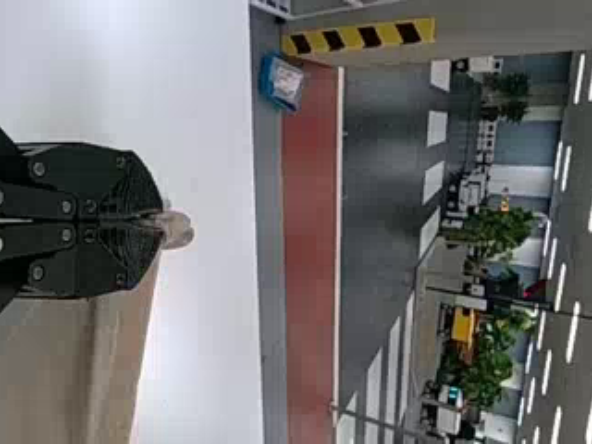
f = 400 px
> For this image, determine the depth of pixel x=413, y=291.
Its depth is about 20.9ft.
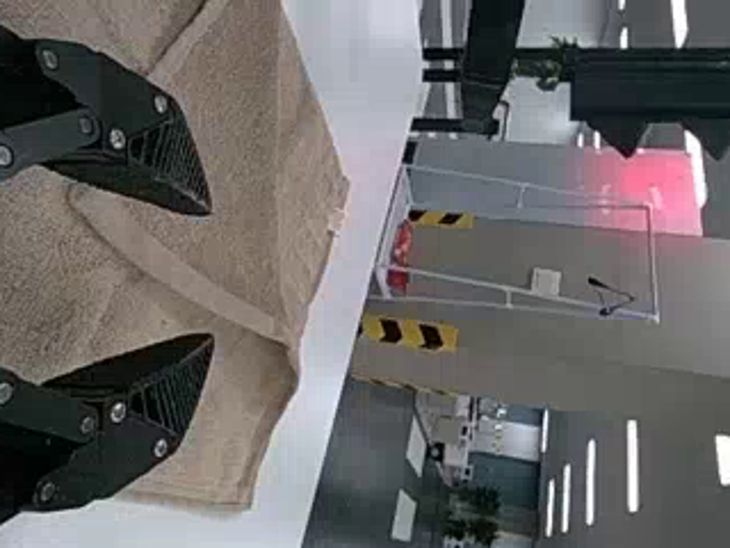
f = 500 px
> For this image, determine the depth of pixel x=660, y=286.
Its depth is about 6.9ft.
